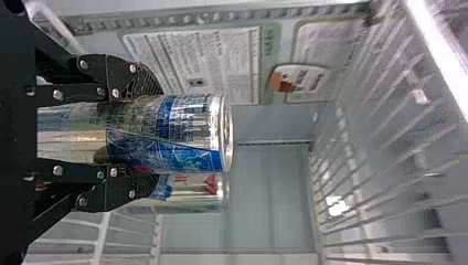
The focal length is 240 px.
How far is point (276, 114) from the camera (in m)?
0.368
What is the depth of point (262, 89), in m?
0.316
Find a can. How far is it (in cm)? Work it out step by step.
Pixel: (168, 133)
Endpoints: (134, 100), (135, 164)
Apparent span = √((135 − 134)² + (164 − 100)²) = 64 px
True span ≈ 4.1 cm
Depth = focal length × true span / apparent span = 240 × 4.1 / 64 = 15.4 cm
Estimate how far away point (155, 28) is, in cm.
23.2
